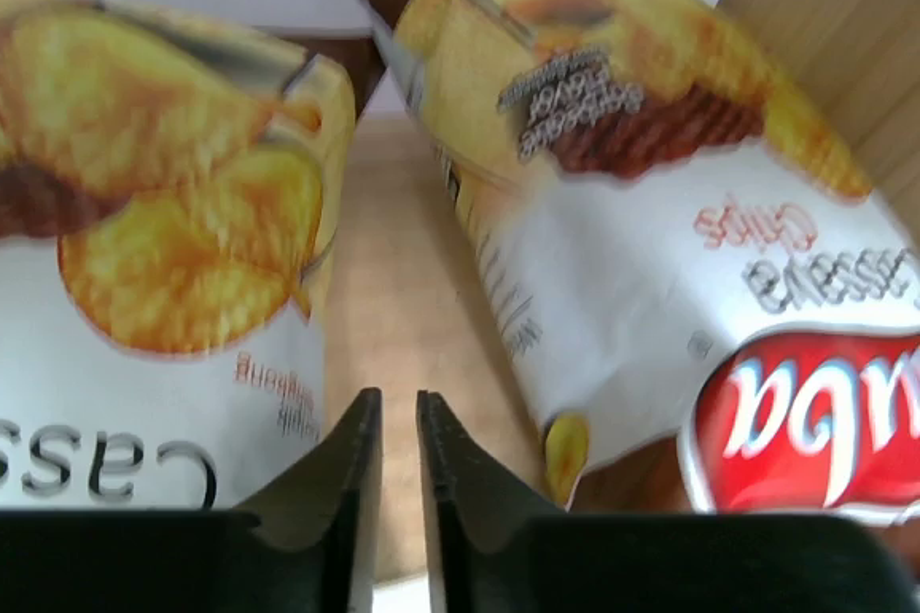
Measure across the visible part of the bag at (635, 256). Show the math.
True size: about 12.3 cm
Opposite edges: (494, 313), (857, 167)
Size in pixels = sqrt((857 - 494)^2 + (313 - 167)^2) = 391 px
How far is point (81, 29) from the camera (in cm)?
17.1
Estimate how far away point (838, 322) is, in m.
0.157
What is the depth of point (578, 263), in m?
0.175
